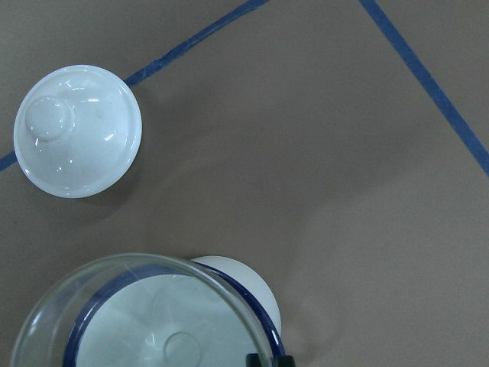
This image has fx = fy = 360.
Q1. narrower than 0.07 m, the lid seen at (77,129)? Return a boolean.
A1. False

